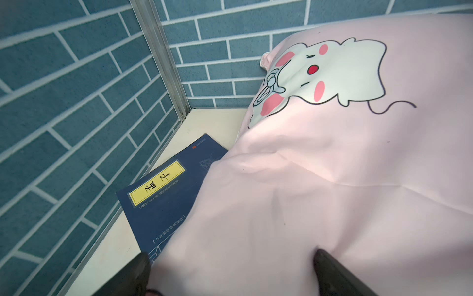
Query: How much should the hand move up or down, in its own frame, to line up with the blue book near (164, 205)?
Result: down 0.094 m
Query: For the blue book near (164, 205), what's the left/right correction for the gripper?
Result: left 0.107 m
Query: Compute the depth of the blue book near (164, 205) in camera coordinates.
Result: 0.255 m
